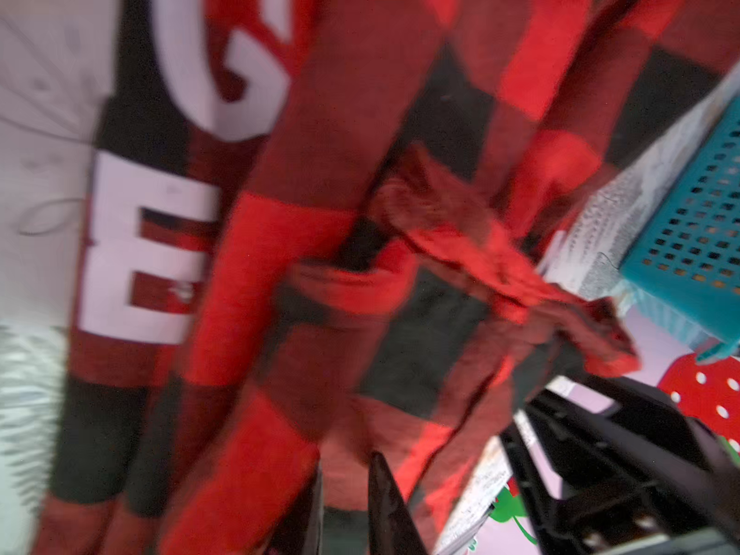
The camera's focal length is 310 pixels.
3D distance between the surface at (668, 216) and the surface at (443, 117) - 37.0 cm
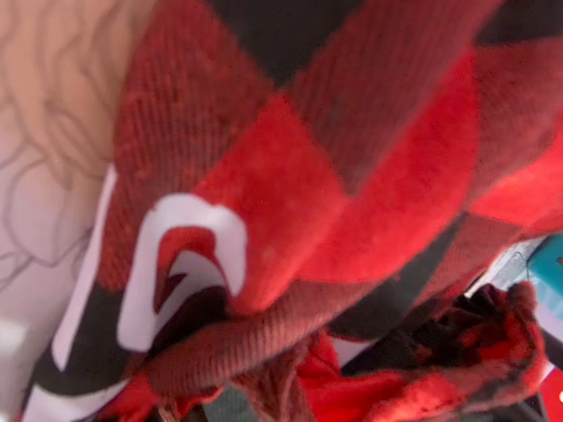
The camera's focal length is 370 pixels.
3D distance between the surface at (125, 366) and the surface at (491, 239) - 10.8 cm
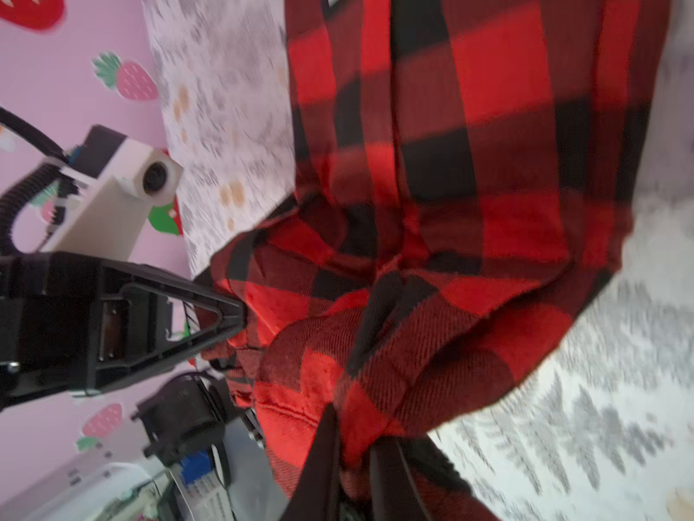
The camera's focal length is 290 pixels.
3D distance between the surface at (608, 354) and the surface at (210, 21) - 47.3 cm
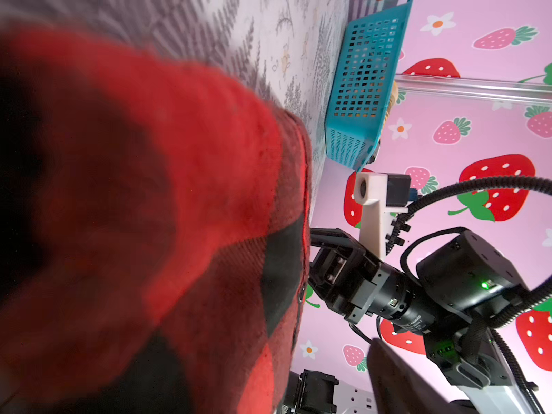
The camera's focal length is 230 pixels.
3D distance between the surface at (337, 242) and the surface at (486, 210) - 67.0 cm
